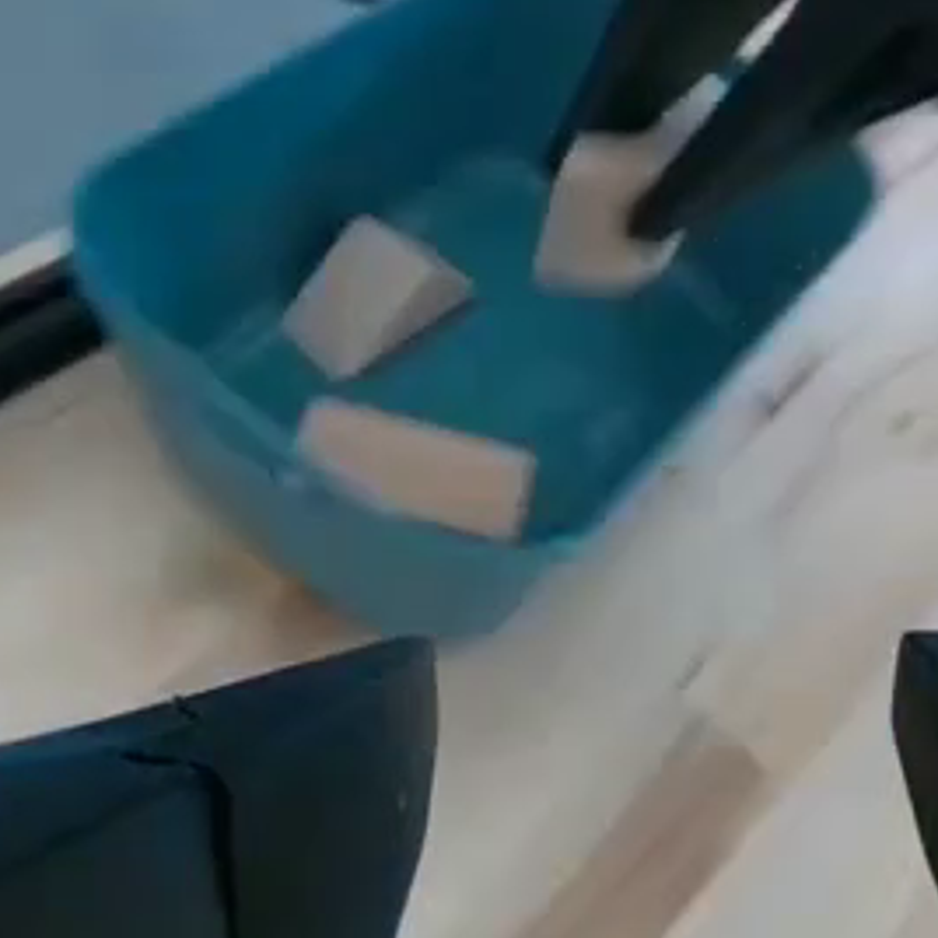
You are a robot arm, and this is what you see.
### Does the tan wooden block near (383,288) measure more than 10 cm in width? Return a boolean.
False

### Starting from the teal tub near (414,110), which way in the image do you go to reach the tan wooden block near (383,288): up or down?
Down.

